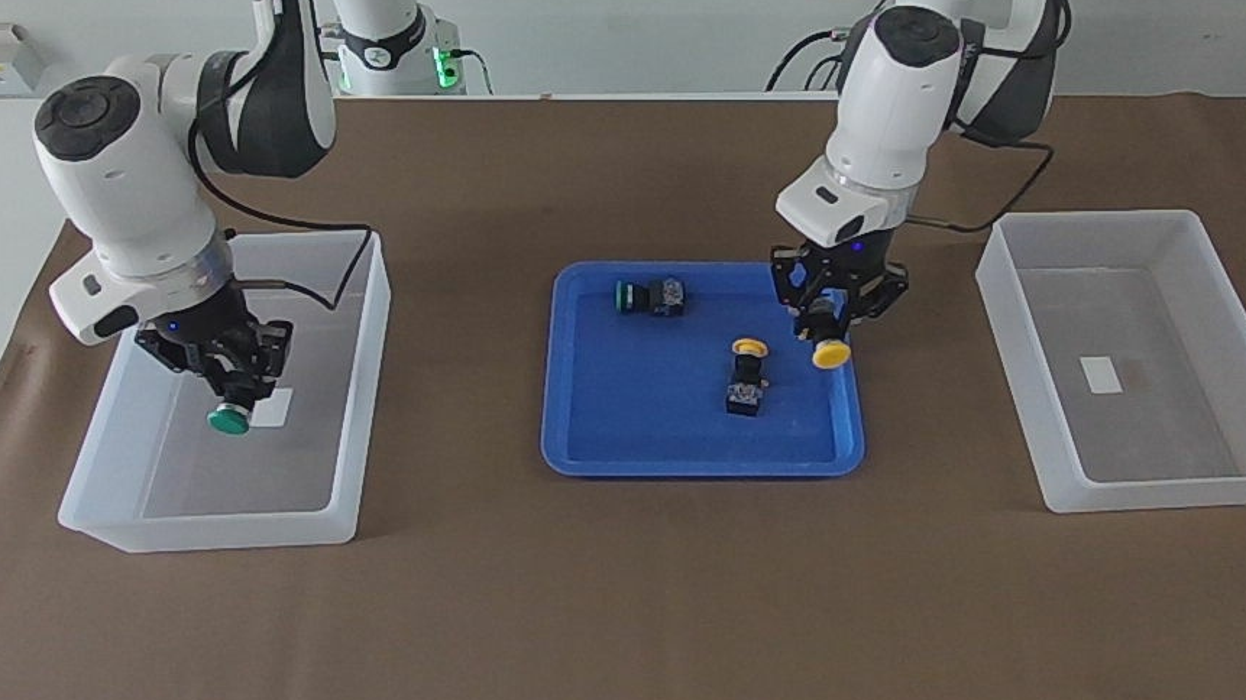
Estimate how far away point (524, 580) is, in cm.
85.4
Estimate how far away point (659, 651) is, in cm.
82.0
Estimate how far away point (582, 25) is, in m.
1.931
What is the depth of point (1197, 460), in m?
0.944
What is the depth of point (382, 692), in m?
0.793
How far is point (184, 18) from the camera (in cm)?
185.8
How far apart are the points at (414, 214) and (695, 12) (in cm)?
101.7
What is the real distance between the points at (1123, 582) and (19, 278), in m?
1.252
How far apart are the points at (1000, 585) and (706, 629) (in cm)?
28.9
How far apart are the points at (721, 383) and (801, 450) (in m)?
0.112
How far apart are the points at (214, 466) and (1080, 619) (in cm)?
86.8
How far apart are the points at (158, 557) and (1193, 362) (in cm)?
111.2
